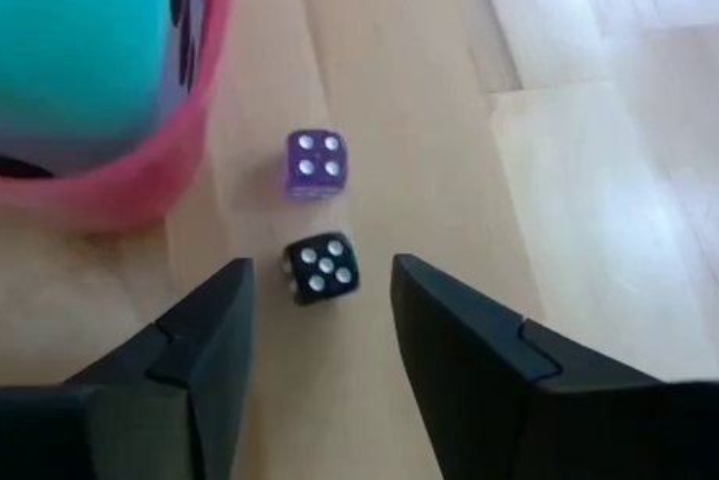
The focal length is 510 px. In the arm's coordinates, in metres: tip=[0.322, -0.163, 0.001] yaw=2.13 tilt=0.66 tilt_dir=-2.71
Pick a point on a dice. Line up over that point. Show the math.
Dice: at (320, 257)
Where the gripper would land: (333, 286)
Offset right in the image ≈ -0.003 m
Offset up in the image ≈ 0.006 m
Image right, in the arm's axes = (cos(yaw), sin(yaw)) = (cos(2.13), sin(2.13)) = (-0.531, 0.848)
Image up, in the arm's axes = (-sin(yaw), cos(yaw)) = (-0.848, -0.531)
Move = offset right × image right + offset up × image up = -0.003 × (-0.531, 0.848) + 0.006 × (-0.848, -0.531) = (-0.003, -0.006) m
Target = tip + move = (0.322, -0.163) + (-0.003, -0.006) = (0.319, -0.169) m
Length of the move = √((-0.003)² + (-0.006)²) = 0.007 m
Lined up already (within 0.02 m)? 0.007 < 0.02, so yes
